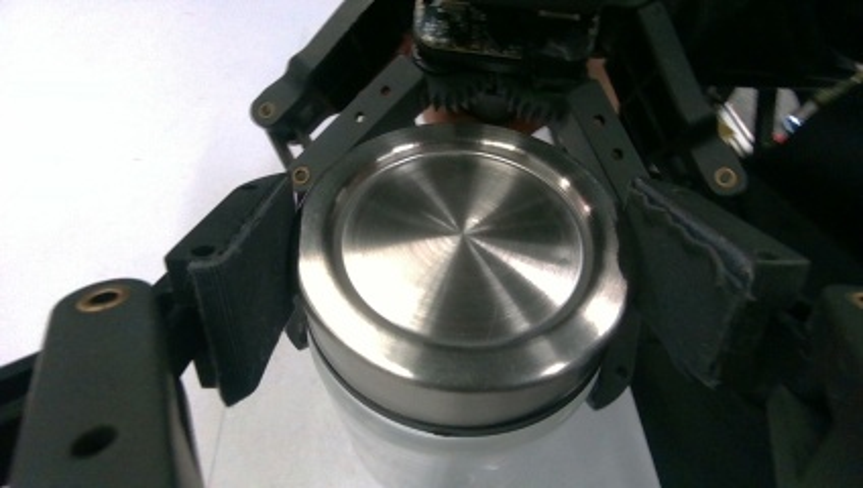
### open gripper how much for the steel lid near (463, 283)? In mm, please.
62 millimeters

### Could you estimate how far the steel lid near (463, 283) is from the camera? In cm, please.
8.5 centimeters

